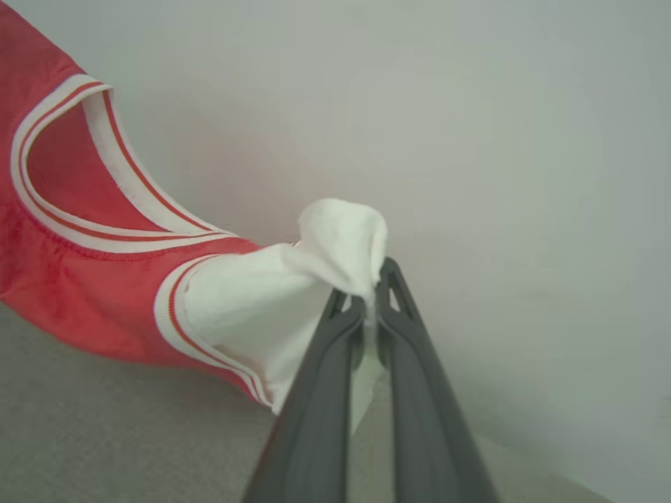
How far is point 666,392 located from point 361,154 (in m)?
0.450

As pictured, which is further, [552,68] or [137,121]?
[137,121]

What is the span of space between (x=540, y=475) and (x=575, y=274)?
0.200 meters

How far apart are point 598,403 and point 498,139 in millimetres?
362

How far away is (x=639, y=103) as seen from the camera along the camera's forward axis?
246mm

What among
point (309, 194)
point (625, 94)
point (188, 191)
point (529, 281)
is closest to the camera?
point (625, 94)

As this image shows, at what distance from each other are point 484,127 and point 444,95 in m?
0.048

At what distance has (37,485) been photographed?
0.204 m

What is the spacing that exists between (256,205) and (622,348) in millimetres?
469

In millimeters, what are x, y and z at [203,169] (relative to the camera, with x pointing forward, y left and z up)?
(458, 171, 107)

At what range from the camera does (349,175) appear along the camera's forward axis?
0.381 meters

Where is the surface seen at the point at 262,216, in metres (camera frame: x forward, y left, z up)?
(0.457, 0.095, 0.047)

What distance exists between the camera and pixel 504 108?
0.289m

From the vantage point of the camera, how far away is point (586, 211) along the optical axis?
0.985ft

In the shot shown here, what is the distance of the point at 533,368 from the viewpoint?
40.8 centimetres

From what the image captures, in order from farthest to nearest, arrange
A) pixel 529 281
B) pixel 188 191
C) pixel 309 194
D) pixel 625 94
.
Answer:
1. pixel 188 191
2. pixel 309 194
3. pixel 529 281
4. pixel 625 94

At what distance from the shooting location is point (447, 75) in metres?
0.295

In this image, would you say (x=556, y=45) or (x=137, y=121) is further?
(x=137, y=121)

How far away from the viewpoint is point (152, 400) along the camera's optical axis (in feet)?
0.850

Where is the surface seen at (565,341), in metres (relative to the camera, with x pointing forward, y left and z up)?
(0.372, -0.270, -0.107)

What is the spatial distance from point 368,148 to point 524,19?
6.84 inches

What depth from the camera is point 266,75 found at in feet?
1.189

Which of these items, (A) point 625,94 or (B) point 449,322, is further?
(B) point 449,322
